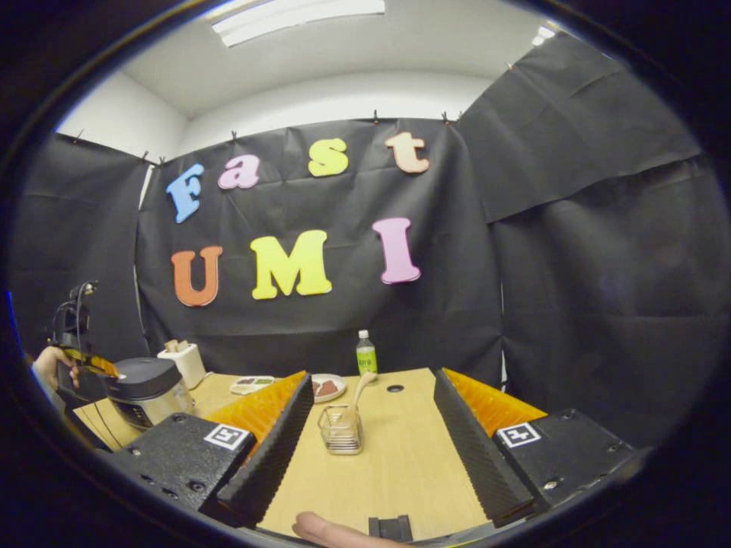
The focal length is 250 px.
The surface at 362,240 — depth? Estimated at 102.7 centimeters.
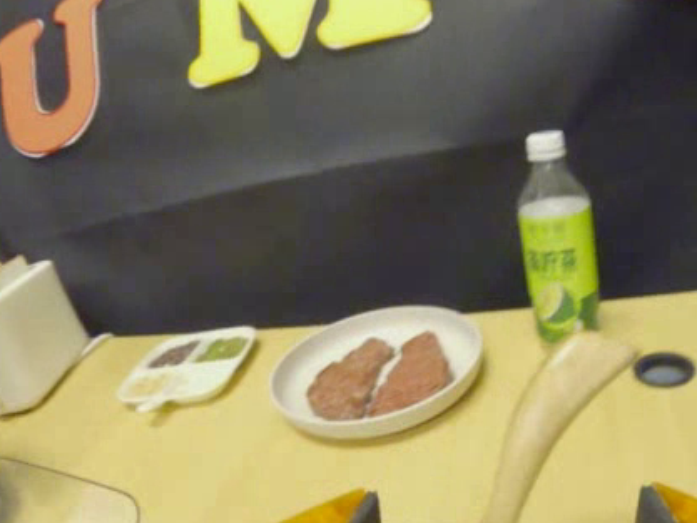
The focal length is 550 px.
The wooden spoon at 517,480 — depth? Estimated at 16.1 centimeters.
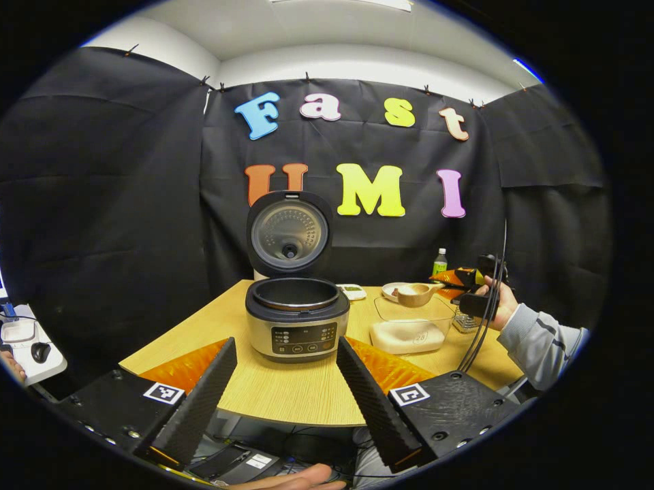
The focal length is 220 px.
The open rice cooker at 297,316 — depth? Estimated at 37.0 centimeters.
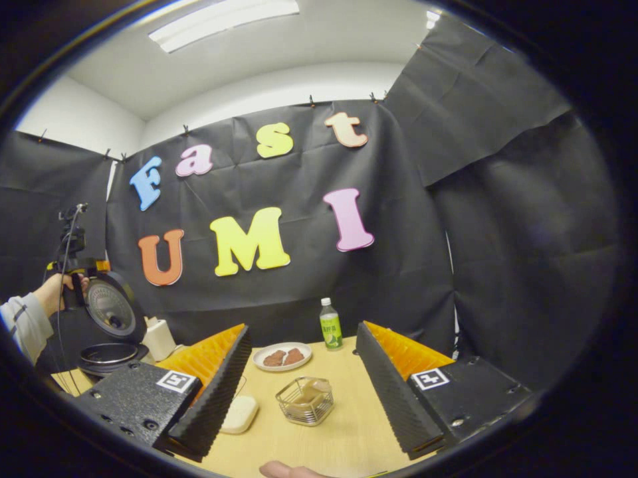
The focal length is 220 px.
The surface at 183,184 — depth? Estimated at 97.5 centimeters.
